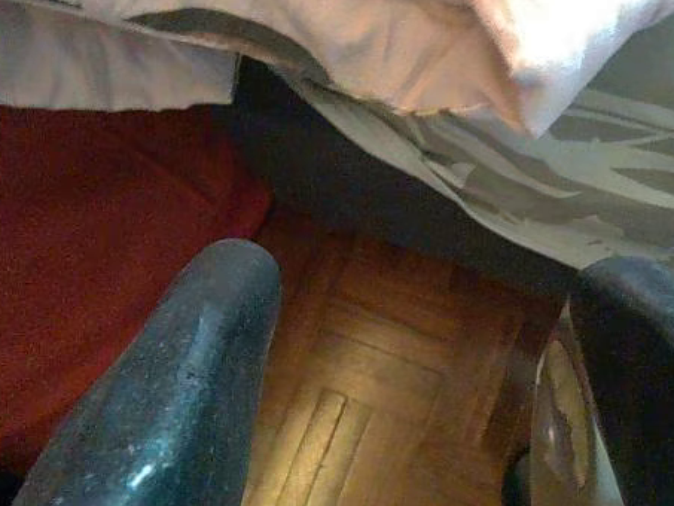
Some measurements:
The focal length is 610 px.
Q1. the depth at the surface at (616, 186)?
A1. 28.3cm

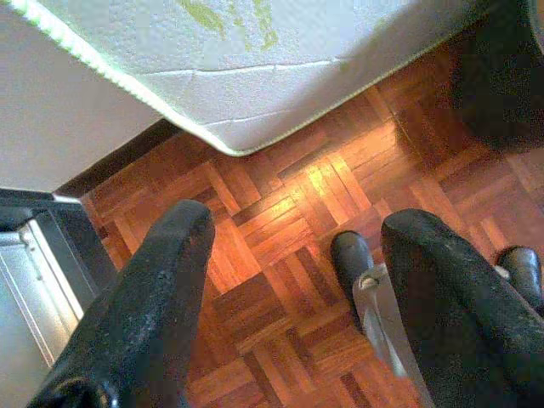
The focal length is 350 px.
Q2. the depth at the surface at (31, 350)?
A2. 57.1cm

